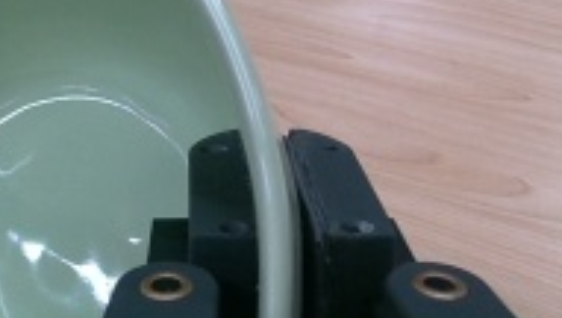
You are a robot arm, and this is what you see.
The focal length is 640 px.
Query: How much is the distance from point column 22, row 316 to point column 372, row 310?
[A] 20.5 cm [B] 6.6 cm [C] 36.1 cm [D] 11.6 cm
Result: D
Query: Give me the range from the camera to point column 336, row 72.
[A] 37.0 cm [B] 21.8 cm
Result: A
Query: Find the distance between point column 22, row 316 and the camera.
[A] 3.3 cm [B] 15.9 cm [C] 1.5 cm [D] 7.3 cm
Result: B
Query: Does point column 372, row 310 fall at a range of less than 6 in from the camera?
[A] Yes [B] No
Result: A
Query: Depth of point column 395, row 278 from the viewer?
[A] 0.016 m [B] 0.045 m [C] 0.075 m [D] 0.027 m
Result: C
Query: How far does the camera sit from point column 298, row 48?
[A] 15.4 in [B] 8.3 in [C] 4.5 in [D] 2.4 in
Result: A
